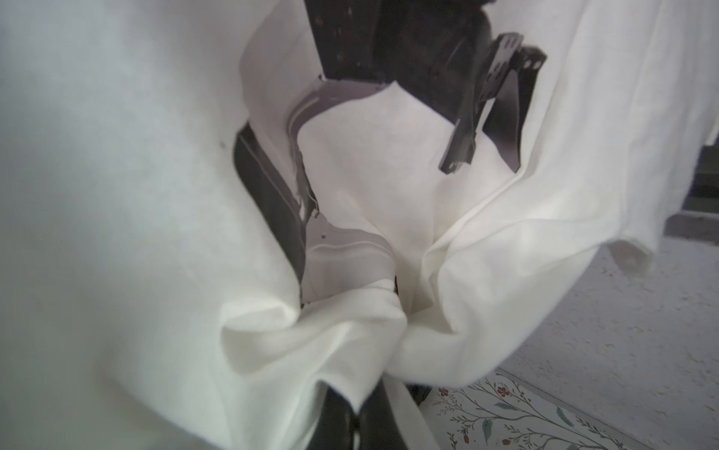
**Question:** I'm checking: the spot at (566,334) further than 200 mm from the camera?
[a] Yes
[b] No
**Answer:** [a]

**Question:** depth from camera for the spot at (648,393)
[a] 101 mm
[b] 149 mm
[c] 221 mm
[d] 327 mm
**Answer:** [d]

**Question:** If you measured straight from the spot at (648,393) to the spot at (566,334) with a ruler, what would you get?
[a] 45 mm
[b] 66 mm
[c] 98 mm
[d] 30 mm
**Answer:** [c]

